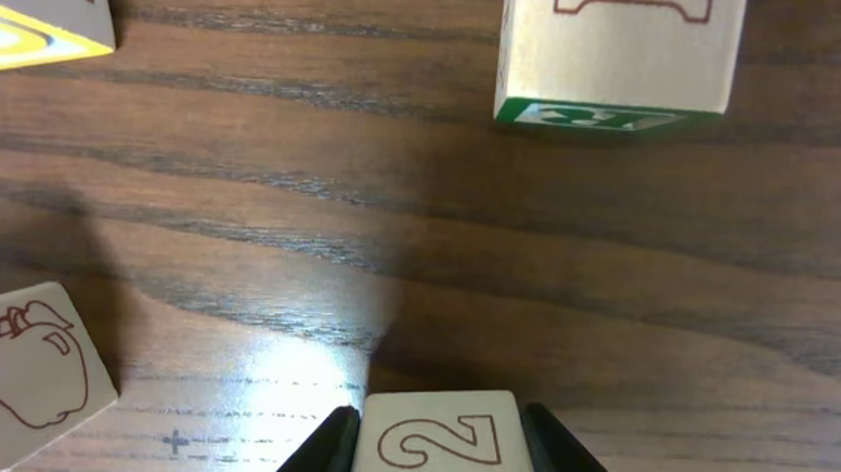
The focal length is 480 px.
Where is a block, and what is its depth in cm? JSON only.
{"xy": [442, 468], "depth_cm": 7.5}
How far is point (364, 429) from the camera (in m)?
0.084
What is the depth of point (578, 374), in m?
0.101
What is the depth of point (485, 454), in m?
0.078
